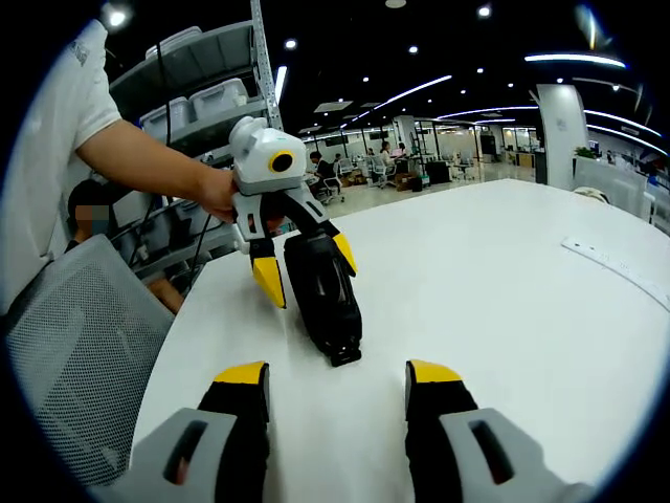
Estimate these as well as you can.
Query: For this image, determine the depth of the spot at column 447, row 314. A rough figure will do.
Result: Depth: 18 centimeters.
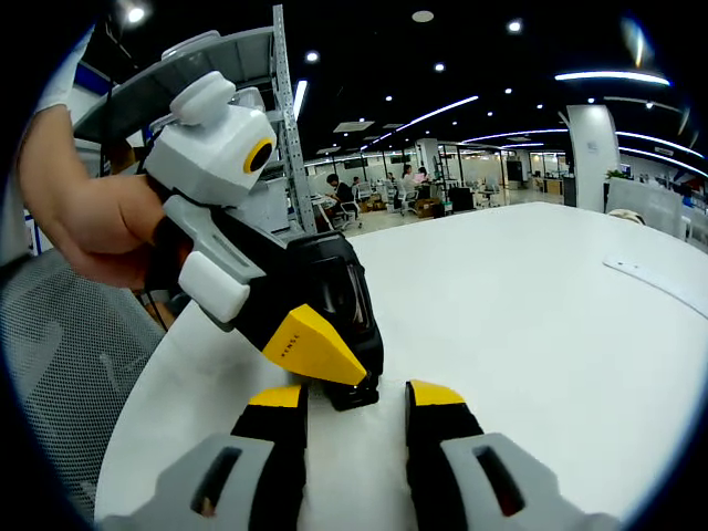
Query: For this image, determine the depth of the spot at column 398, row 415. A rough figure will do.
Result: Depth: 11 centimeters.
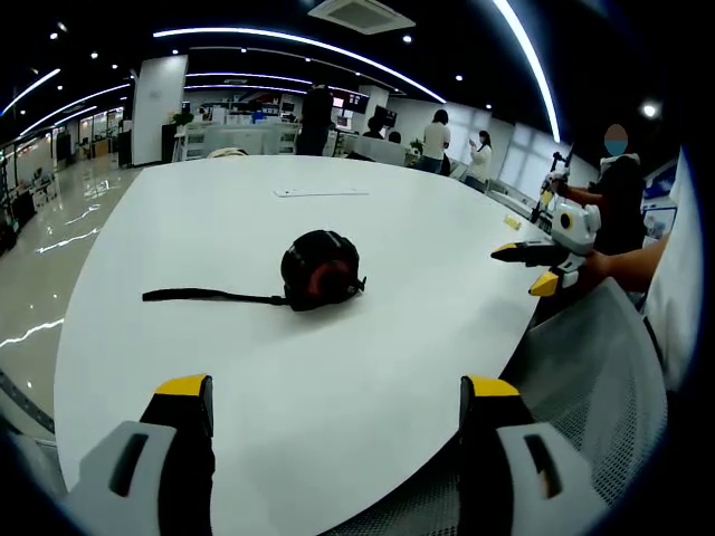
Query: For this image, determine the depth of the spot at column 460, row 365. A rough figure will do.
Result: Depth: 25 centimeters.
